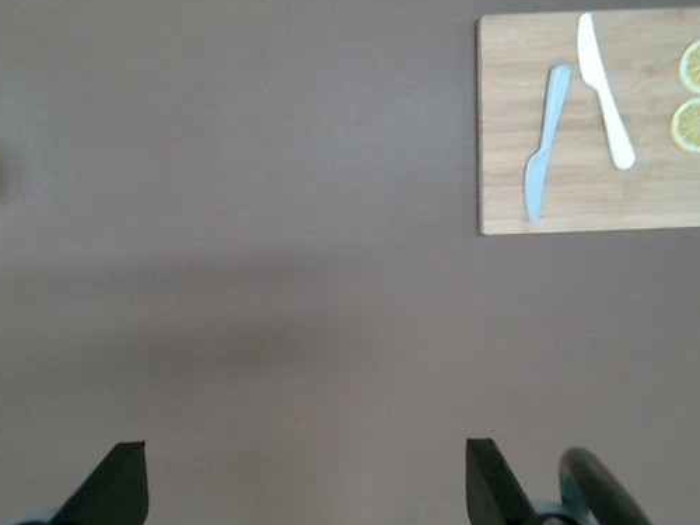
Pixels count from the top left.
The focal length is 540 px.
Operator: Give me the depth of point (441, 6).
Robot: 59.0 cm
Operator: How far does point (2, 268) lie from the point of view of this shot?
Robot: 61.9 cm
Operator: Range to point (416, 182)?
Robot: 61.6 cm
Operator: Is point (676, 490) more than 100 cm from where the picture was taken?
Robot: no
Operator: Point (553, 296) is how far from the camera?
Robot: 63.8 cm
